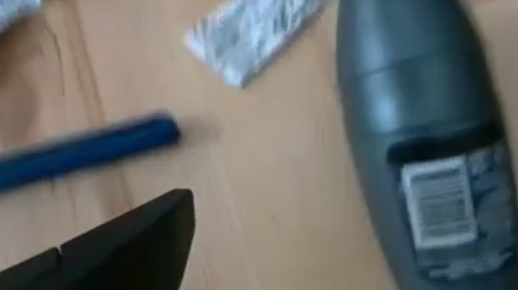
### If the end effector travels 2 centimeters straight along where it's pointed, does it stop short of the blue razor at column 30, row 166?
Yep.

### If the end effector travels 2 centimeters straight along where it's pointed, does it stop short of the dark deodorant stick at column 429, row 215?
Nope.

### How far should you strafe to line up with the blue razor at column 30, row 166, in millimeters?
104 millimeters left or so.

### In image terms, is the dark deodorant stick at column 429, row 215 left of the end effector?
Nope.

